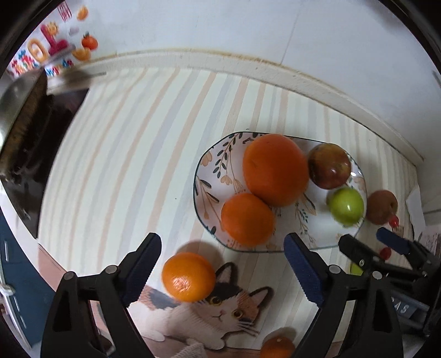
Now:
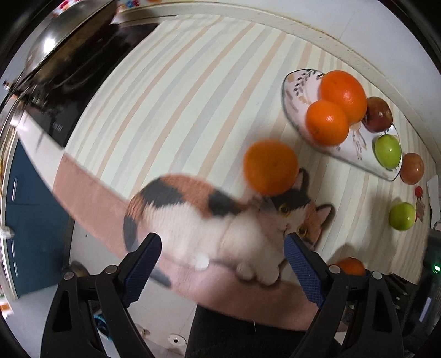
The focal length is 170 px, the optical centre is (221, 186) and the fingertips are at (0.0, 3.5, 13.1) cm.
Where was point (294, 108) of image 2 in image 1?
[213, 199]
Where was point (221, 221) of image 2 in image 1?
[163, 312]
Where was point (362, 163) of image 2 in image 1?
[306, 238]
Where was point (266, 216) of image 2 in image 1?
[200, 306]
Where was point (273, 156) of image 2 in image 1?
[187, 270]
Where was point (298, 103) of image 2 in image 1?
[220, 189]
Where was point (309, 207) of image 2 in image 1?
[241, 295]
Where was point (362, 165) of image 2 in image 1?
[304, 241]
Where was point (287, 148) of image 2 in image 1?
[202, 260]
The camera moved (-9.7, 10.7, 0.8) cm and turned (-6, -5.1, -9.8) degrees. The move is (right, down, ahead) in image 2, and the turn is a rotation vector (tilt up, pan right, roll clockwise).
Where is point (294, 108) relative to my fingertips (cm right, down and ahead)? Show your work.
In image 1: (213, 199)
Lens distortion: too large to triangulate
Estimated depth: about 21.0 cm
Right of the camera: about 10.5 cm
Down from the camera: about -11.4 cm
Offset = (right, down, depth) - fingertips = (10.5, -11.4, 21.0) - (0.0, 3.5, 13.1) = (10.5, -14.9, 7.9) cm
Is that point where the fingertips would close? no
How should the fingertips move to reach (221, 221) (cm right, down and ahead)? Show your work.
In image 1: (163, 312)
Lens distortion: too large to triangulate
Estimated depth: about 20.9 cm
Right of the camera = (x - centre x) * depth / focal length = (221 - 221) * 20.9 / 170 = 0.0 cm
Down from the camera = (y - centre y) * depth / focal length = (221 - 186) * 20.9 / 170 = 4.3 cm
Offset = (right, down, depth) - fingertips = (0.0, 4.3, 20.9) - (0.0, 3.5, 13.1) = (0.0, 0.8, 7.8) cm
Is that point where the fingertips would close? no
